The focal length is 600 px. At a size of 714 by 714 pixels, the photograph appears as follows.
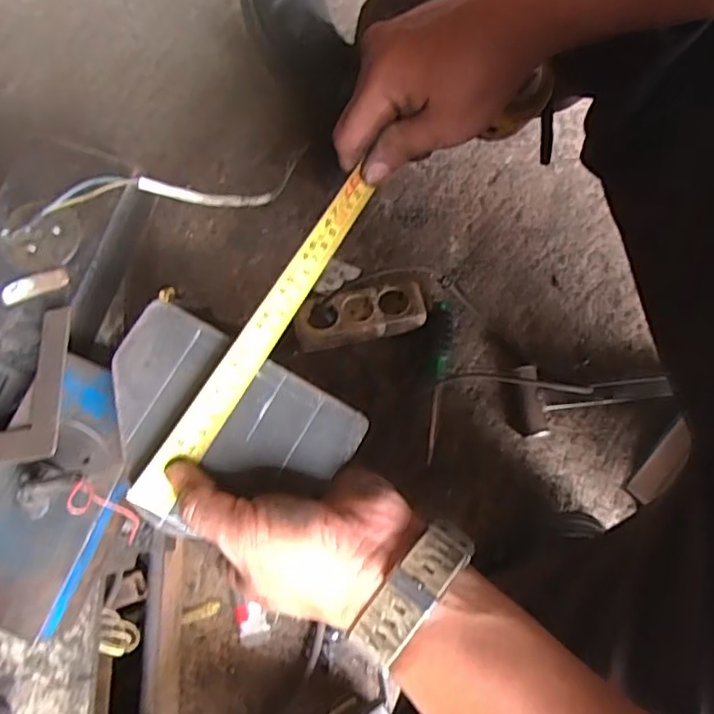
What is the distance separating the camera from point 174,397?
335 mm

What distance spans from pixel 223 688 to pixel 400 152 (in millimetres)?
590

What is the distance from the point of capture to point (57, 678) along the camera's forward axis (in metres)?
0.392

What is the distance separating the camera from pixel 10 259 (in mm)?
427

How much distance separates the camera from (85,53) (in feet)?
2.846

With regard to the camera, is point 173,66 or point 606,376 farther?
point 173,66

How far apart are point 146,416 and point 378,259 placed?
513 mm

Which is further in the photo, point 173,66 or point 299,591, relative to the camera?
point 173,66

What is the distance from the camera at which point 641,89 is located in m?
0.386

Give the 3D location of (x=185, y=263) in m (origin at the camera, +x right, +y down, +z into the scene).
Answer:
(-0.224, -0.122, 0.786)

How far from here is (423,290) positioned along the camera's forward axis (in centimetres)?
77.5

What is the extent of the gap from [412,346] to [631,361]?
10.74 inches

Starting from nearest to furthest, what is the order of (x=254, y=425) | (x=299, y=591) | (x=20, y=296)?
(x=299, y=591) → (x=254, y=425) → (x=20, y=296)

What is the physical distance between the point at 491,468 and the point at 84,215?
0.515m

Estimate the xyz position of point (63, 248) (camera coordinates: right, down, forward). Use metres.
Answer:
(-0.208, -0.077, 0.428)

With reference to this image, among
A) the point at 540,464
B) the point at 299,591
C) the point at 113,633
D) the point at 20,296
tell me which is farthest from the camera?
the point at 540,464

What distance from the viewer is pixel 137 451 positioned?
12.85 inches

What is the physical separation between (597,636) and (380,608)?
6.25 inches

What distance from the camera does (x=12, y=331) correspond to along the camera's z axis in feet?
1.353

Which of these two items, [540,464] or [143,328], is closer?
[143,328]

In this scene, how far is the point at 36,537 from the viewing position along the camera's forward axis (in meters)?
0.366

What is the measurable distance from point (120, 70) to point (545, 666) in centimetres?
91.2

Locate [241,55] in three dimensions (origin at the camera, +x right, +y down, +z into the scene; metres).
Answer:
(-0.165, -0.431, 0.863)
